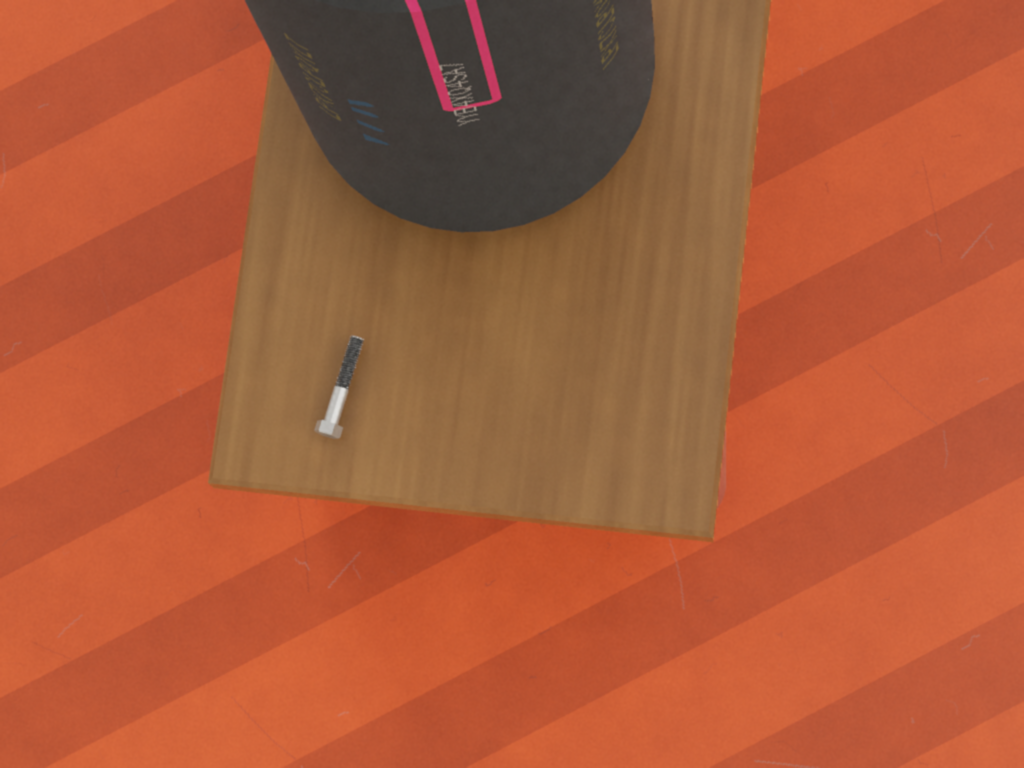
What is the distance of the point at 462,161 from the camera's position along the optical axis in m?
0.47

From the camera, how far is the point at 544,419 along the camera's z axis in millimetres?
515

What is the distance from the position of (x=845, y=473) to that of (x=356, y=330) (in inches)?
5.72

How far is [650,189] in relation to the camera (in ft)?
1.72

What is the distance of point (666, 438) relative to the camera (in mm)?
512

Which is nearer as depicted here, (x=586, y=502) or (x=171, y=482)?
(x=586, y=502)

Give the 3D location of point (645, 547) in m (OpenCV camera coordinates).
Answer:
(0.031, 0.039, 0.611)

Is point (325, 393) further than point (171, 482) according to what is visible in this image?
No

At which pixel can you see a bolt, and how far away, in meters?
(340, 391), 0.515 meters

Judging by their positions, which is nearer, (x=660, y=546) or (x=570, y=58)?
(x=570, y=58)

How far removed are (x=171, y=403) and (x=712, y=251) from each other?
16.7cm

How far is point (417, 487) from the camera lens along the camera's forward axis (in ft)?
1.69

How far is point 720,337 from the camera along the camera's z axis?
0.52 m

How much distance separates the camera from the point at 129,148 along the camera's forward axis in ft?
2.11

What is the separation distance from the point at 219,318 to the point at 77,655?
0.09 metres

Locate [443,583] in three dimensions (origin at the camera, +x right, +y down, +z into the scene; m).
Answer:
(-0.016, 0.047, 0.613)

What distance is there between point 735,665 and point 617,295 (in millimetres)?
123

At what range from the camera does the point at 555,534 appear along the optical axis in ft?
2.01
